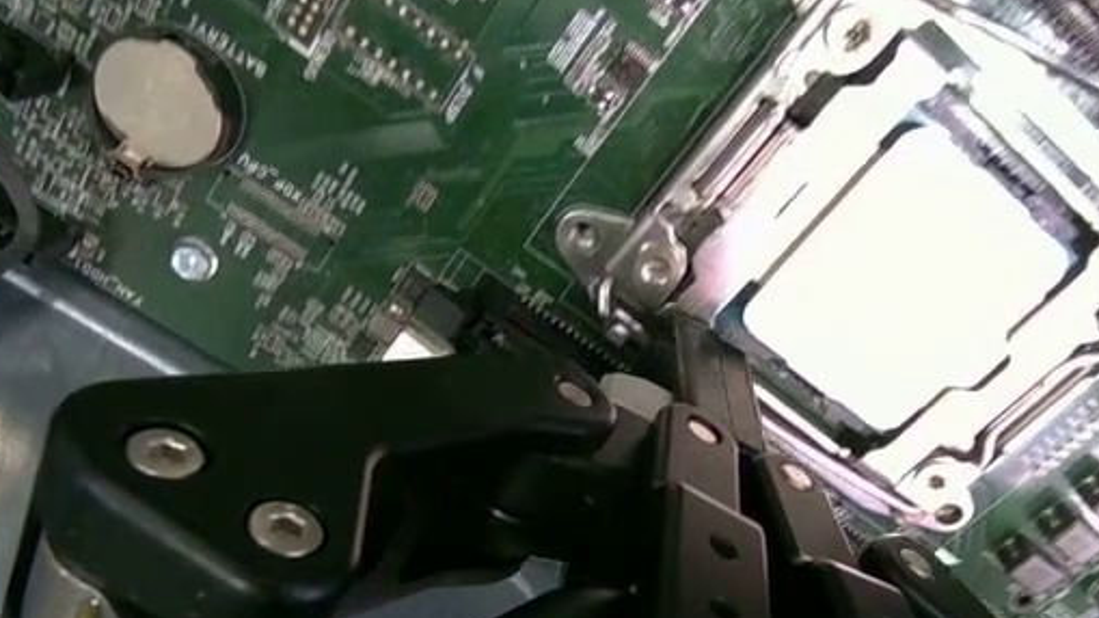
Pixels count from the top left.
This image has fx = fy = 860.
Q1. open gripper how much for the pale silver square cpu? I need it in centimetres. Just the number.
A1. 4.4

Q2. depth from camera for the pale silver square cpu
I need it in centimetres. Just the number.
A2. 14.4

